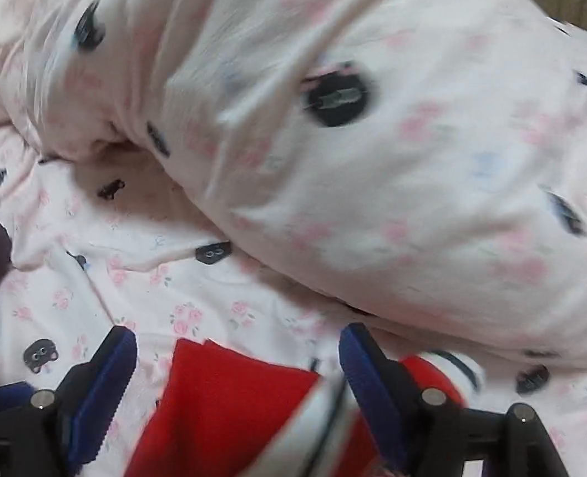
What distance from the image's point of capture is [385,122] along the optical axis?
132mm

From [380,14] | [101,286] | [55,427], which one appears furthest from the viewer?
[101,286]

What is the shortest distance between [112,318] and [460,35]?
29.4cm

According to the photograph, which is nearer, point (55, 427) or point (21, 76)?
point (55, 427)

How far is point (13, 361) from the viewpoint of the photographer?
18.6cm

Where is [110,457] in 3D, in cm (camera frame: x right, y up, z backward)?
(-11.2, -14.5, -16.4)

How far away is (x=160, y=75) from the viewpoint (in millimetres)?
161

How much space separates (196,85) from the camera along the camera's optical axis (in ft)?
0.50

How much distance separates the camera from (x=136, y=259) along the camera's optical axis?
0.872 feet

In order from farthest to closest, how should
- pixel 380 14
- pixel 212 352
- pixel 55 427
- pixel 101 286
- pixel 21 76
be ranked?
1. pixel 21 76
2. pixel 101 286
3. pixel 212 352
4. pixel 380 14
5. pixel 55 427

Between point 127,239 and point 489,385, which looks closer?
point 489,385

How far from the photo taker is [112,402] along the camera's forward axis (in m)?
0.08

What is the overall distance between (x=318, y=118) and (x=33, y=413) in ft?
0.48

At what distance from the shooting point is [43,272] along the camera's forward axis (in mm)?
256

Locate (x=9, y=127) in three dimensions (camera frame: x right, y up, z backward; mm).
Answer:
(-457, 188, -392)

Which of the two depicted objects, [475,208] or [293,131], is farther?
[293,131]

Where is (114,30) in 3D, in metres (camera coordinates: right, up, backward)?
(-0.090, 0.113, -0.138)

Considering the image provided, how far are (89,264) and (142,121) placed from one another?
0.14 meters

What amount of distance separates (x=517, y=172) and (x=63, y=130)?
303 mm

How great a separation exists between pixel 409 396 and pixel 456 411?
0.045 feet

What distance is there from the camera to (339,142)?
0.14 m

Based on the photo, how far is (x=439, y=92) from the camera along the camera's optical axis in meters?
0.12

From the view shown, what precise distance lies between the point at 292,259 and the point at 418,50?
0.13 meters
